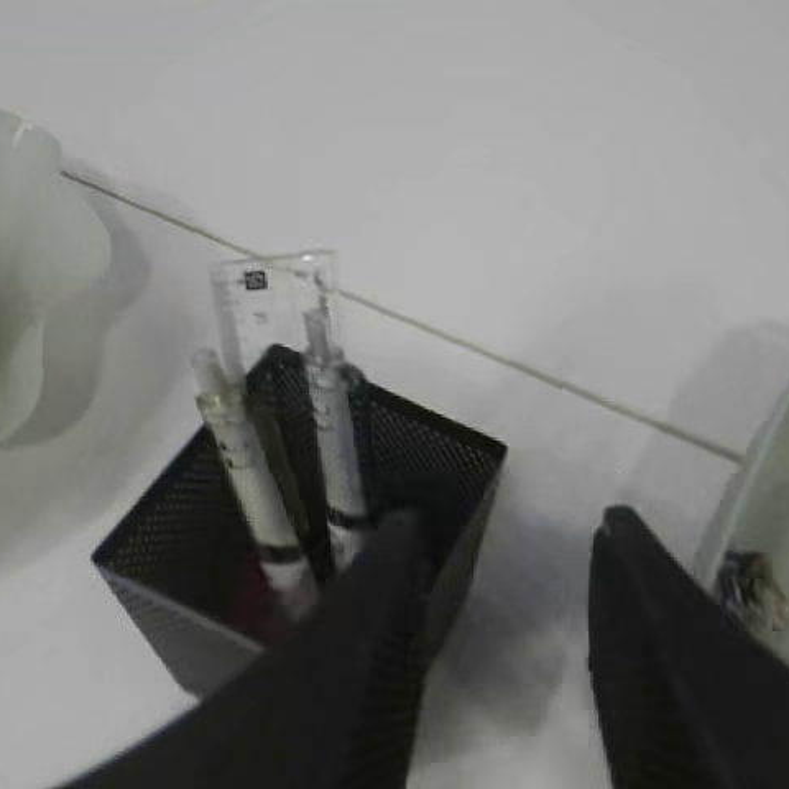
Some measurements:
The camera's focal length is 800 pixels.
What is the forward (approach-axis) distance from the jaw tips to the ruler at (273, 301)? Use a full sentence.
The approach depth from the fingertips to the ruler at (273, 301) is about 96 mm.
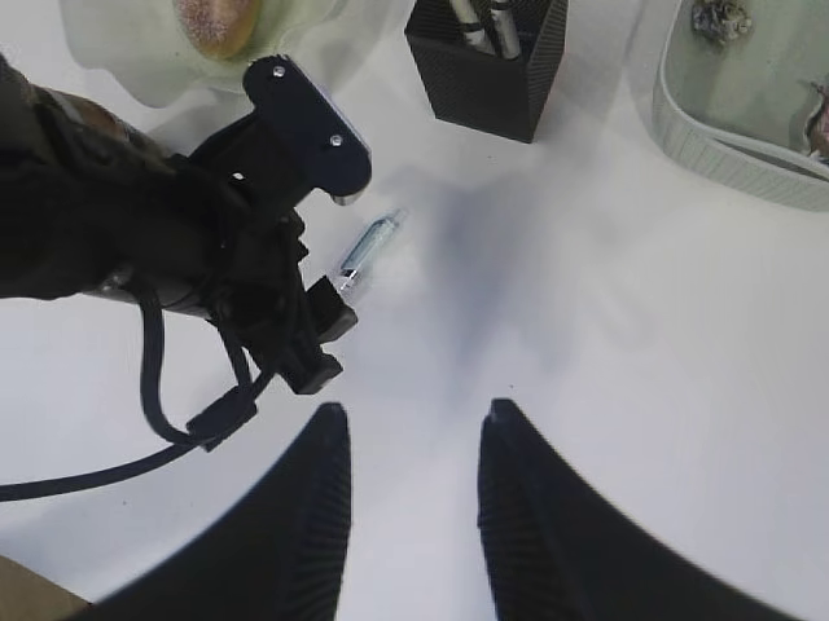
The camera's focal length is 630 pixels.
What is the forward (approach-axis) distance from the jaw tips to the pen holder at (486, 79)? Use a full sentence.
The approach depth from the fingertips to the pen holder at (486, 79) is about 280 mm.
